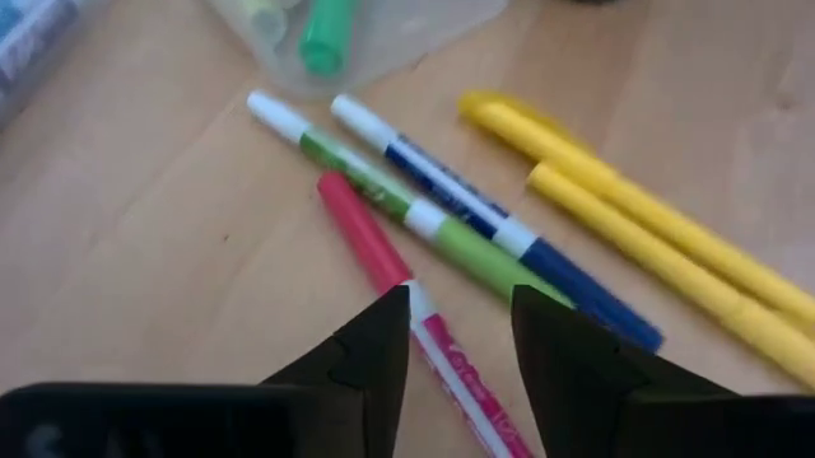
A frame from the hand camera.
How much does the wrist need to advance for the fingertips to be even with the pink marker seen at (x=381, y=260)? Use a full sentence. Moving straight along its axis, the tool tip reaches the level of the pink marker seen at (x=381, y=260) after 0.9 inches.
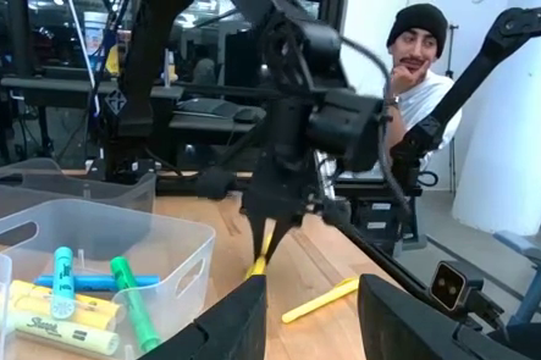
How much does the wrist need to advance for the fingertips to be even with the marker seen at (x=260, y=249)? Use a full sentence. Moving straight along its axis, the tool tip reaches the level of the marker seen at (x=260, y=249) after 14.2 inches.
